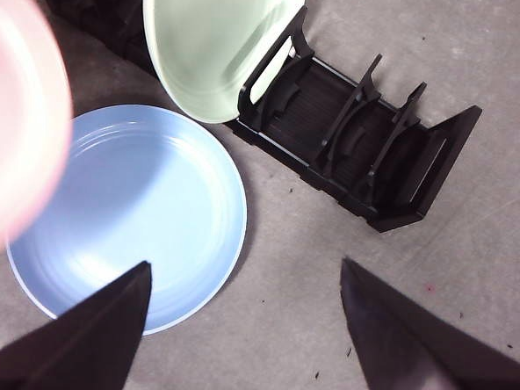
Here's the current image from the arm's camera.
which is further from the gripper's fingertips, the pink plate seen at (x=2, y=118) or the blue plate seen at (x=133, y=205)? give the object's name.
the blue plate
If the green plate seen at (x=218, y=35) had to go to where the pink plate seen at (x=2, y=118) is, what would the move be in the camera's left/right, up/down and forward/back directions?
left 129 mm, down 87 mm and back 98 mm
